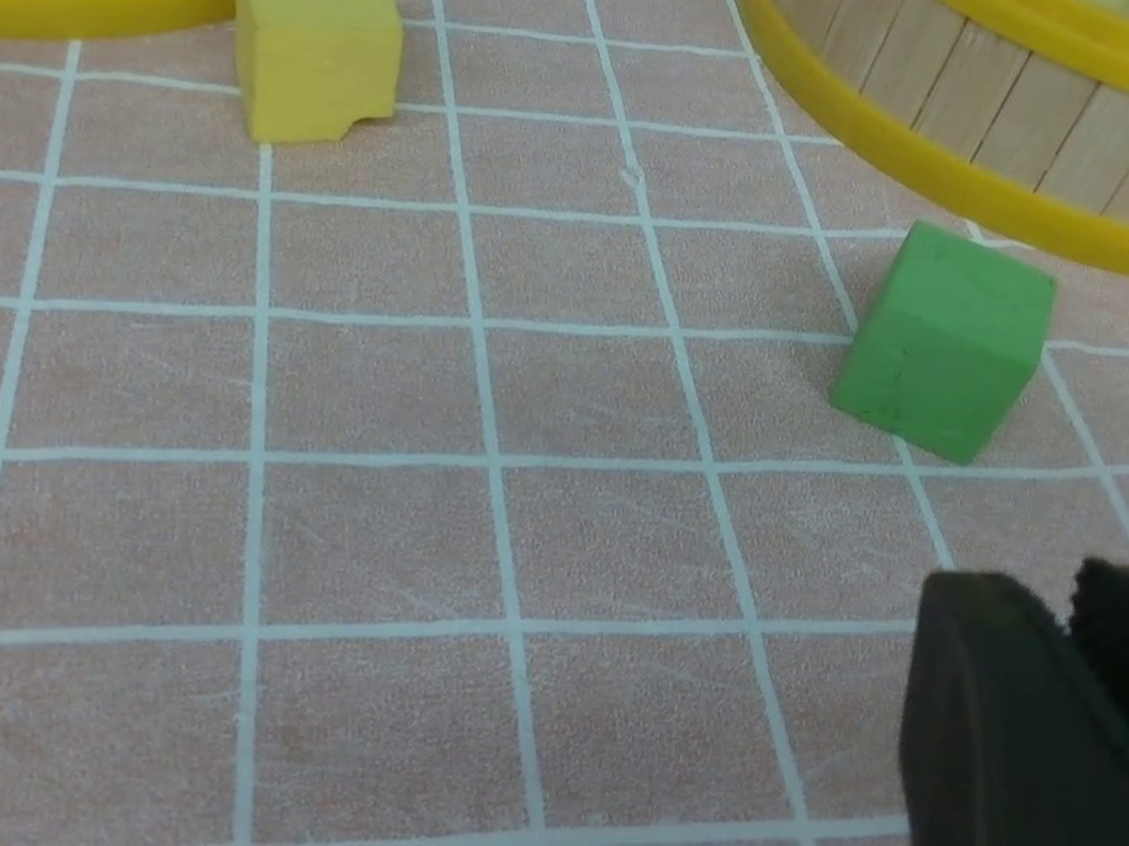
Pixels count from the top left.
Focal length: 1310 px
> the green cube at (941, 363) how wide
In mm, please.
39 millimetres.
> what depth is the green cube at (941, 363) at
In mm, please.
303 millimetres.
